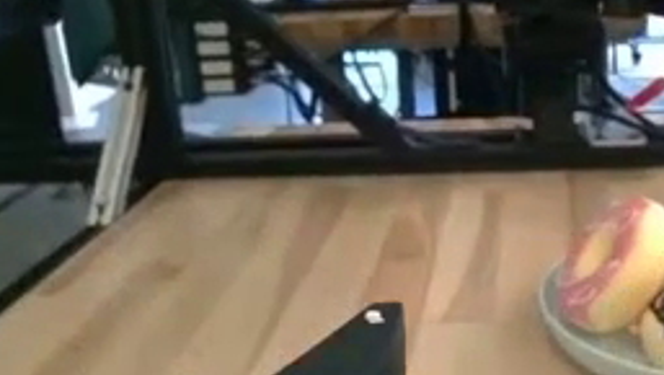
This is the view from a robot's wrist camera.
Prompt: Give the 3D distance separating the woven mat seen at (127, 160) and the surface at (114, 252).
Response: Can't see any woven mat

Prompt: Find the pink donut. Give the pixel, then the depth in cm.
Response: (618, 262), 43.2 cm

Prompt: Work out how far the surface at (71, 171) is from the camera's viewpoint.
Response: 84.1 cm

Prompt: Can you estimate how far the surface at (50, 234) is from the surface at (585, 47)?
Response: 46.6 cm

